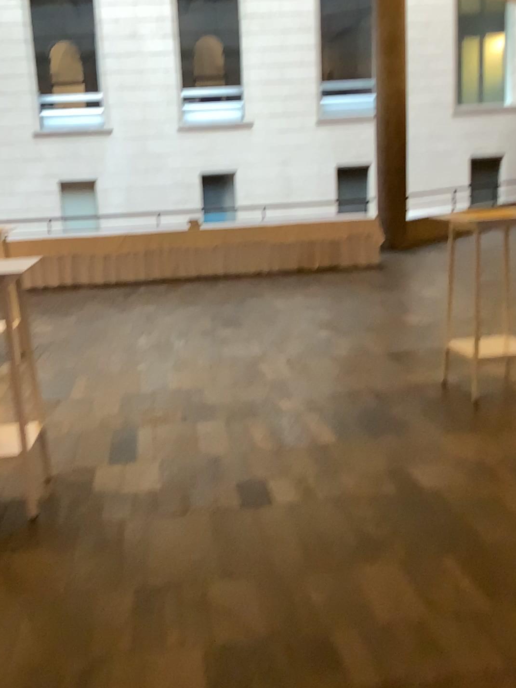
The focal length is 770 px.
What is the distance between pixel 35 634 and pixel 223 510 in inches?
45.0

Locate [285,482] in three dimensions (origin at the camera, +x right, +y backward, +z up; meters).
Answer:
(0.14, -3.99, -0.71)

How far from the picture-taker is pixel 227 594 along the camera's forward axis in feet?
9.71

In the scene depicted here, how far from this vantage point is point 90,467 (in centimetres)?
428

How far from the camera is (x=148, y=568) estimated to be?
3.17 metres

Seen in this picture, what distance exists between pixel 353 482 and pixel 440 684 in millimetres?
1567

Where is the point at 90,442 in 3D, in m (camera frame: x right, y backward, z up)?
(-1.02, -4.67, -0.60)

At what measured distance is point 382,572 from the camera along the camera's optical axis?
10.1ft

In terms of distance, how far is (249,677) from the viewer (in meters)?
2.48

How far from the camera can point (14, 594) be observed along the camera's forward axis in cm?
302

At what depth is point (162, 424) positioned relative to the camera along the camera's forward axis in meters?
4.95

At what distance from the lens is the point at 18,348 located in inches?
146

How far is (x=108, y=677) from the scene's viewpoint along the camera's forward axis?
8.20 feet

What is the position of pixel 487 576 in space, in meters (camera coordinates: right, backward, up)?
(0.89, -3.06, -0.89)
